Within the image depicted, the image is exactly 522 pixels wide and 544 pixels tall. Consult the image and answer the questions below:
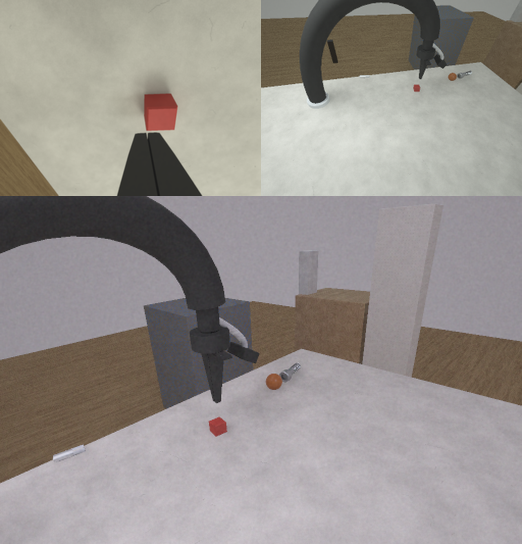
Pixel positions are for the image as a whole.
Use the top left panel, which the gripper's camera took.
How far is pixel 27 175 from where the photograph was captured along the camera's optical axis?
169.2 centimetres

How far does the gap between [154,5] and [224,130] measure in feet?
0.497

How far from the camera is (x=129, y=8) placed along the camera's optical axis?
0.114m

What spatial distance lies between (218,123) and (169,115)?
0.075 metres

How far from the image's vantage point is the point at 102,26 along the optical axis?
0.392 ft

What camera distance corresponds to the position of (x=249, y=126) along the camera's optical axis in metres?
0.170

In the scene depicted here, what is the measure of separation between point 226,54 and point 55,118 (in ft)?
0.584

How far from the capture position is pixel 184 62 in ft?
0.441

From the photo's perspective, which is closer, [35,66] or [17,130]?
[35,66]

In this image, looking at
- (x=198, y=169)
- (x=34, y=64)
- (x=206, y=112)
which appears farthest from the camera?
(x=198, y=169)

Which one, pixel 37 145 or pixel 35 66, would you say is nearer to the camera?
pixel 35 66

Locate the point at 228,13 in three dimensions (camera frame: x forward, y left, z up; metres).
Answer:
(0.116, -0.075, 0.065)

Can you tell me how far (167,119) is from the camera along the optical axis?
132mm

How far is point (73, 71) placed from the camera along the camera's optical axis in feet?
0.450

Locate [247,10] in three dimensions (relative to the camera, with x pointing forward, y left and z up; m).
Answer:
(0.115, -0.090, 0.066)

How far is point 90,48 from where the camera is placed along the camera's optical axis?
0.128m

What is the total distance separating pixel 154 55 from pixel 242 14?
0.073 m

